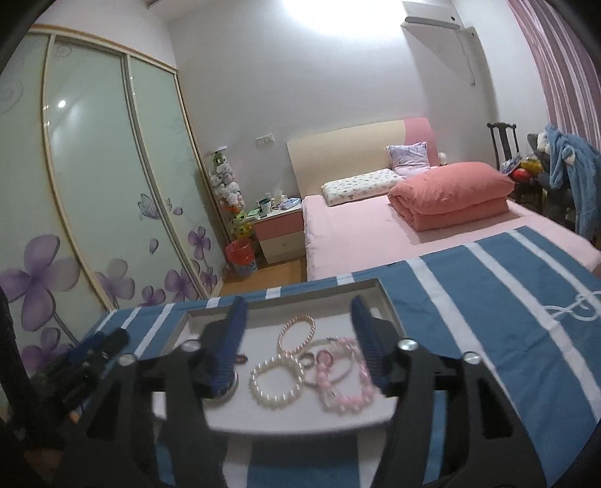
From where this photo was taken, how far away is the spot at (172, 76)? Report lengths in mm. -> 1592 mm
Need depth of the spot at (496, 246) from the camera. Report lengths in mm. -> 319 mm
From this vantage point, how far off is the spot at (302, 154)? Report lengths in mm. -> 2001 mm
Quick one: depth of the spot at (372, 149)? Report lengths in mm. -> 1940 mm
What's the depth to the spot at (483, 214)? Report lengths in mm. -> 930 mm
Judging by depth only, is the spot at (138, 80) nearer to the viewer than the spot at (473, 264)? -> No
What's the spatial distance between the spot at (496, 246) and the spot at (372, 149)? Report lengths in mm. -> 1873 mm
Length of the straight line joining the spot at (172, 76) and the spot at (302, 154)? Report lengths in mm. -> 1617 mm
